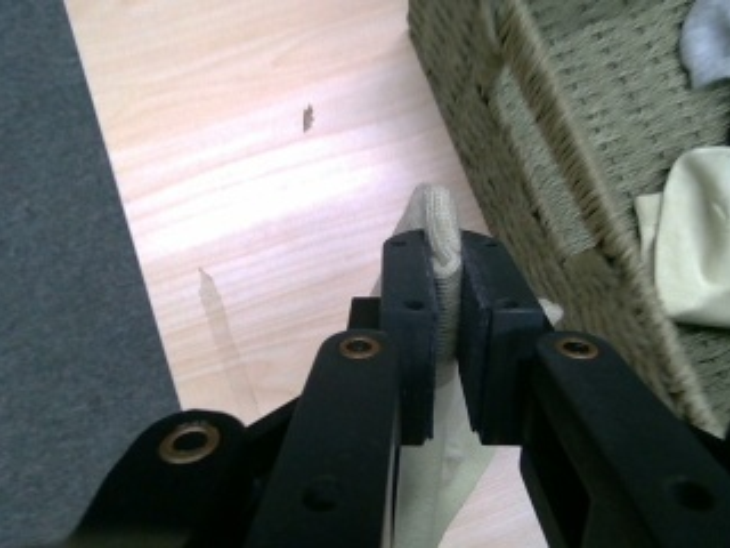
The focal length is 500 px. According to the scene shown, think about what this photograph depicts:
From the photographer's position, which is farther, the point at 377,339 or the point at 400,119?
the point at 400,119

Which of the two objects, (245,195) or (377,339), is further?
(245,195)

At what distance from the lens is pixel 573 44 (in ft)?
0.93

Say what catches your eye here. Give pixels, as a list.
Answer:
- basket wall (539, 138)

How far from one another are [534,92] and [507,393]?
123mm

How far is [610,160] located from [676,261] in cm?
6.7

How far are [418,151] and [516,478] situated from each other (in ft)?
0.60

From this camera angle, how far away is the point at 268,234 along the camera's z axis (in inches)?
10.92

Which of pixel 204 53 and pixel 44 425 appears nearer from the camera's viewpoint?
pixel 204 53

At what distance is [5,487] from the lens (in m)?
0.88

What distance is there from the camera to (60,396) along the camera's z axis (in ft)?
2.95

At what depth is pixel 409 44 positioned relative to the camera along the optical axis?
293 millimetres

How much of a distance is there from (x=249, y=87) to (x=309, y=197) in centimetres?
7.5

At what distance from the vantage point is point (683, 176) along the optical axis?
25.4 centimetres

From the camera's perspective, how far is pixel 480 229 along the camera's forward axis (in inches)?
10.69

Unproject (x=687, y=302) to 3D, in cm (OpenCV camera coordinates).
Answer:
(16.7, 1.5, 24.1)

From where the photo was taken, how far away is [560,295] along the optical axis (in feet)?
0.69

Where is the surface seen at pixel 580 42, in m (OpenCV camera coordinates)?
(0.129, -0.138, 0.284)
